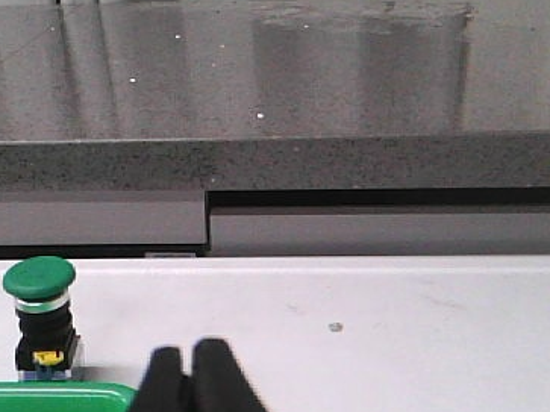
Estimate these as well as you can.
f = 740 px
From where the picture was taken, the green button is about 392 millimetres away.
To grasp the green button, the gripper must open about 37 millimetres.
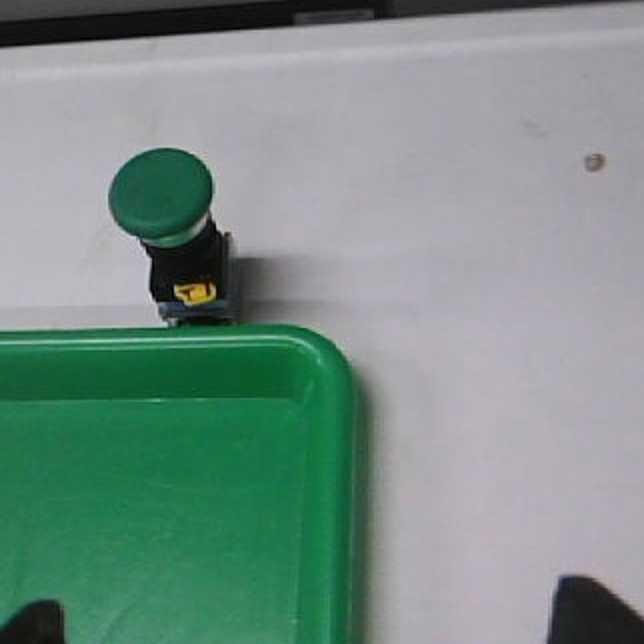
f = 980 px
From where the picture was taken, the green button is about 350 millimetres away.
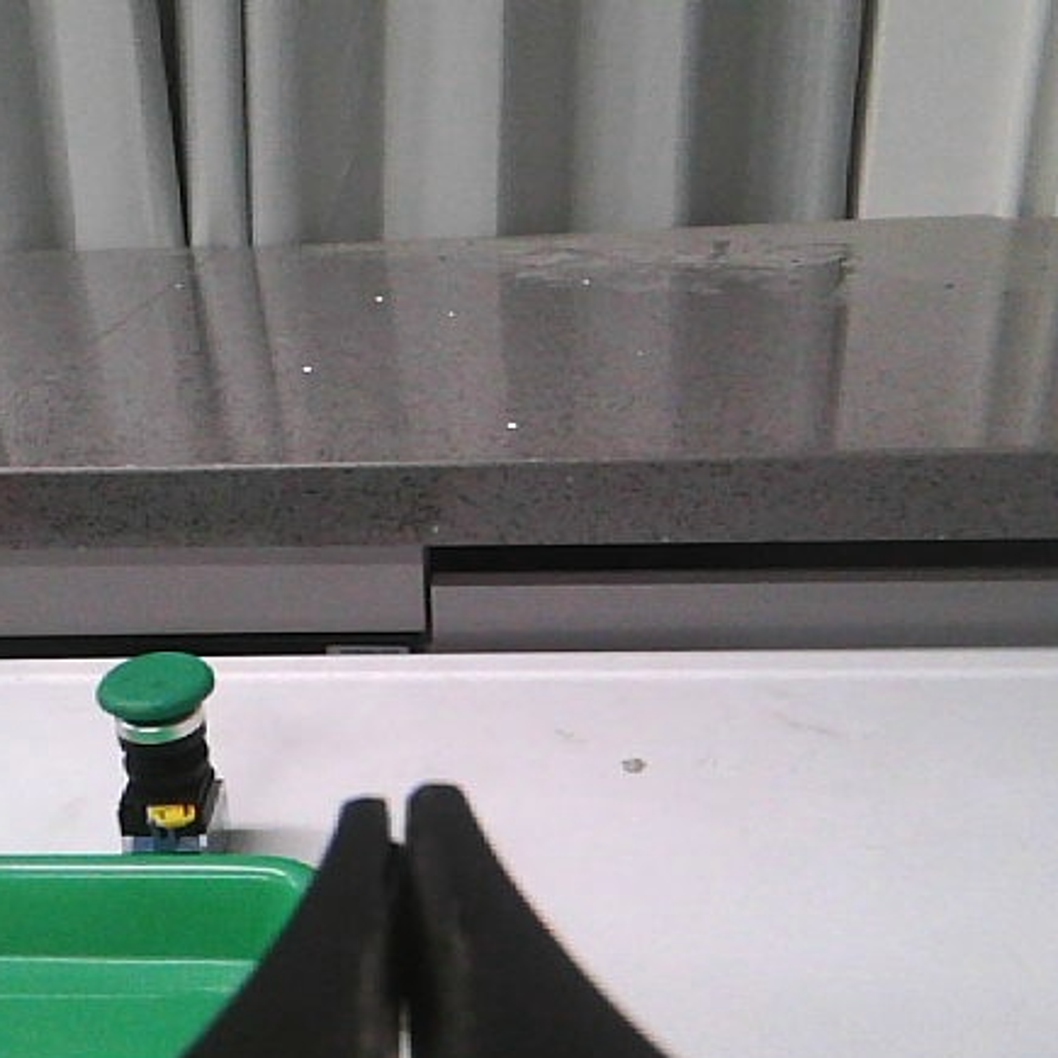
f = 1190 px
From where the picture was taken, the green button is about 394 millimetres away.
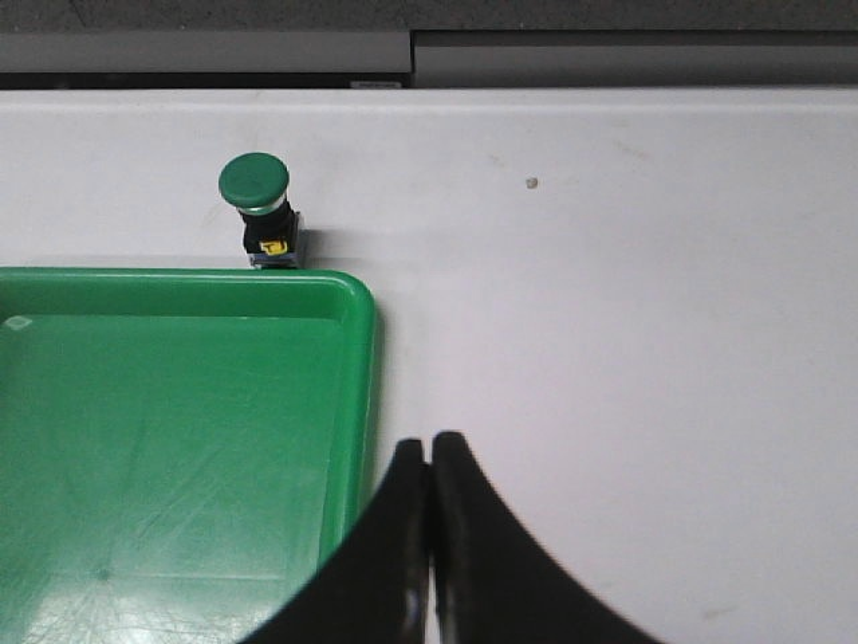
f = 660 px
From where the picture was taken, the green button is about 362 millimetres away.
